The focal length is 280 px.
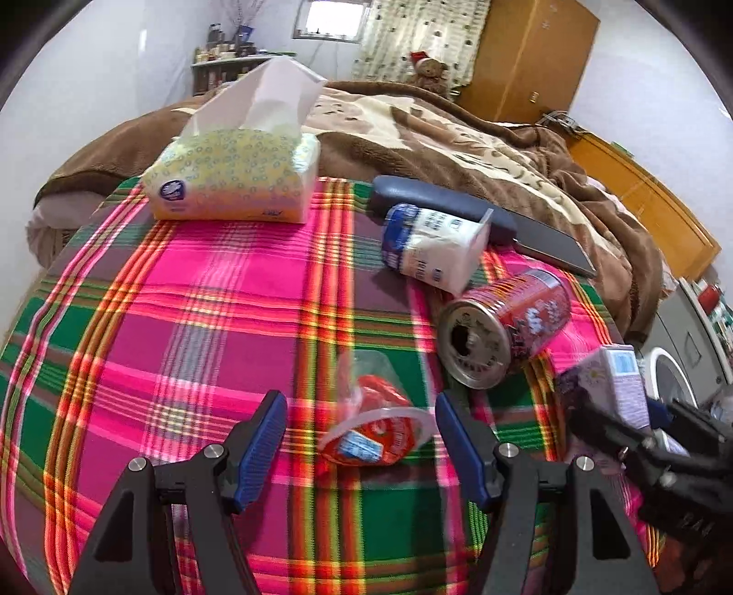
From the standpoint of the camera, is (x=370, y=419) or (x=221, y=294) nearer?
(x=370, y=419)

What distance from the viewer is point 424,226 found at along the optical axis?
0.160 meters

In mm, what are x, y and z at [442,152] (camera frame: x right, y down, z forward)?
(187, -404, 567)

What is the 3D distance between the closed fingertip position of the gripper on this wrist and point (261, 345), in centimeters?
5.7

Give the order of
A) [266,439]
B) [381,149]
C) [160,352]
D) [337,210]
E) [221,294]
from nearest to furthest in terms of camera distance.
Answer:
[266,439] → [160,352] → [221,294] → [337,210] → [381,149]

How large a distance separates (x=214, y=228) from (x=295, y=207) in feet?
0.214

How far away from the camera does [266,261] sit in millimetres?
173

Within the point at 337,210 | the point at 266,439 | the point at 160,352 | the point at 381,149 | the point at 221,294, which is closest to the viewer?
the point at 266,439

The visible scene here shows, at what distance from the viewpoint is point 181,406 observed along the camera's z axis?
0.354 feet

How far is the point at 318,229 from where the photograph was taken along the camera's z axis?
0.678 ft

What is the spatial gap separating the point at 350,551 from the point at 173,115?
0.642m

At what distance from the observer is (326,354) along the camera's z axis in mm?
143

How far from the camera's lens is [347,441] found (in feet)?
0.329

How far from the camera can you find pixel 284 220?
198mm

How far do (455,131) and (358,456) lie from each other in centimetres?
111.5

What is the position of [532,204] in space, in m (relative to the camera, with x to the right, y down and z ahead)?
(0.353, -0.244, 0.478)

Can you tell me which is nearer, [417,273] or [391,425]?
[391,425]

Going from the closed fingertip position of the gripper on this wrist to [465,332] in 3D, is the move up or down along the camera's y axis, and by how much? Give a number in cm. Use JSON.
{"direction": "up", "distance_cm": 2.9}

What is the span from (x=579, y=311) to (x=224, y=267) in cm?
30.9

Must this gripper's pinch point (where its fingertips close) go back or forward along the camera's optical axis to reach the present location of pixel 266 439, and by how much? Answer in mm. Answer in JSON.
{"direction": "back", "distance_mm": 42}

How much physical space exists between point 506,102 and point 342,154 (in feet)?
5.672

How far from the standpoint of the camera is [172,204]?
0.166 metres

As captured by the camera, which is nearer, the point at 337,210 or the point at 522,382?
the point at 522,382

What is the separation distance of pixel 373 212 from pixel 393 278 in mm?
81

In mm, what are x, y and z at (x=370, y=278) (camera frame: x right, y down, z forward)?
(5, -28, 183)

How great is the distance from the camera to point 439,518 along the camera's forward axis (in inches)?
3.98

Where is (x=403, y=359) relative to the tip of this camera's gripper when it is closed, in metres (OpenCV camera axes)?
(0.022, -0.014, 0.020)
